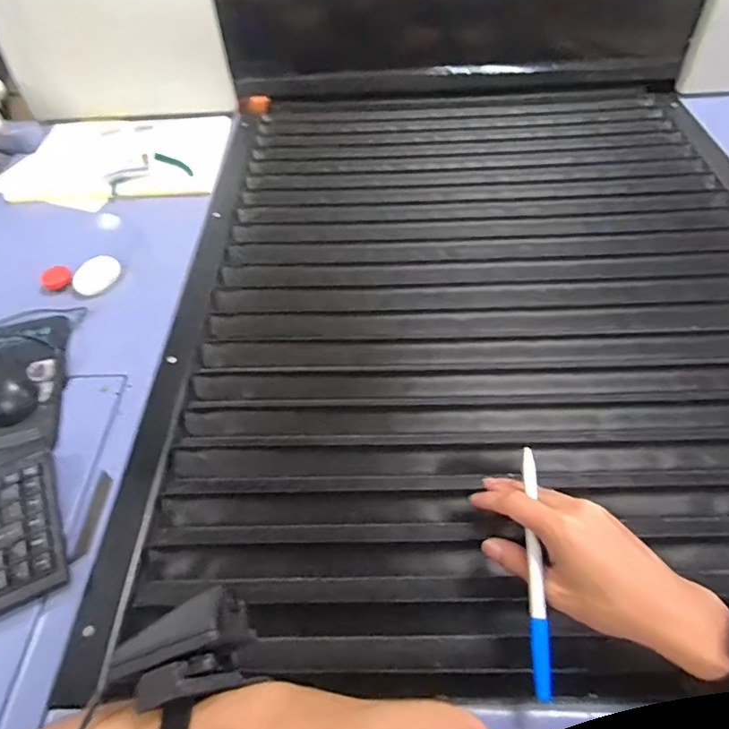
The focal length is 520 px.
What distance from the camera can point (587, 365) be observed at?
583 mm

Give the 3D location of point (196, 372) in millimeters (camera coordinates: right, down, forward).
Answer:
(-189, 9, 588)

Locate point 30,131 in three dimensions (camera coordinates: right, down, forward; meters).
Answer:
(-0.567, -0.397, 0.885)

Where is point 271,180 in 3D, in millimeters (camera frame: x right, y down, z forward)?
(-148, -294, 834)

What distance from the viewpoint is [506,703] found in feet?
1.245

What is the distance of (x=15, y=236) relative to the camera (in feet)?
2.453

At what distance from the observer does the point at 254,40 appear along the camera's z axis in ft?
3.982

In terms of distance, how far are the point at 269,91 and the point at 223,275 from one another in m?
0.511

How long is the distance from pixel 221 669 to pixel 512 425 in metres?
0.364

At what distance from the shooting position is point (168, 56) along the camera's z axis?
38.01 inches

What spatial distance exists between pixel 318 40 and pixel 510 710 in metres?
1.894

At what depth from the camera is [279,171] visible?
2.822 feet

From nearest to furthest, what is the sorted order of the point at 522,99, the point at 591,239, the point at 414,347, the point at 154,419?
the point at 154,419 → the point at 414,347 → the point at 591,239 → the point at 522,99

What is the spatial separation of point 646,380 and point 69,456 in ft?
1.954

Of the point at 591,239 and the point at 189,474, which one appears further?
the point at 591,239

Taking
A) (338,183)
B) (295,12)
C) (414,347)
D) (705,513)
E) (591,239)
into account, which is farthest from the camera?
(295,12)

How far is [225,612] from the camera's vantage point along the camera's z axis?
25.3cm

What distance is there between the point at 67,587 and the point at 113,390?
0.209 meters

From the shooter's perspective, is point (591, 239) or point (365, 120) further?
point (365, 120)

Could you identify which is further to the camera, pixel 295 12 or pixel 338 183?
pixel 295 12

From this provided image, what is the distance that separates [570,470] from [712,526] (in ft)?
0.409

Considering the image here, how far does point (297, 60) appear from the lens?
175.5 centimetres

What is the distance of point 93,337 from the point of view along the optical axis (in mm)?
621
